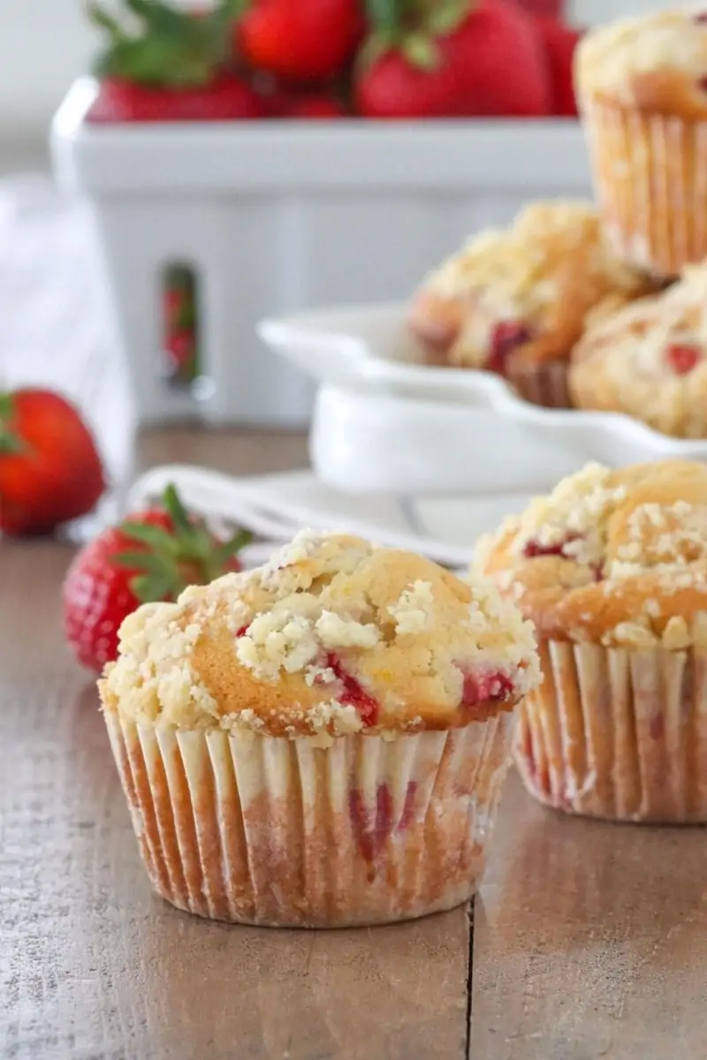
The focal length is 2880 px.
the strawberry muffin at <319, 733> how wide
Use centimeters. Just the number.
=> 7.0
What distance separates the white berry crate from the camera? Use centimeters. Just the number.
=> 82.5
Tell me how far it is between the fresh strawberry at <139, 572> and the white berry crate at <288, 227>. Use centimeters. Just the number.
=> 25.0
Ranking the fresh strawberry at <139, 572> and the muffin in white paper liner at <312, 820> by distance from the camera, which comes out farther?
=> fresh strawberry
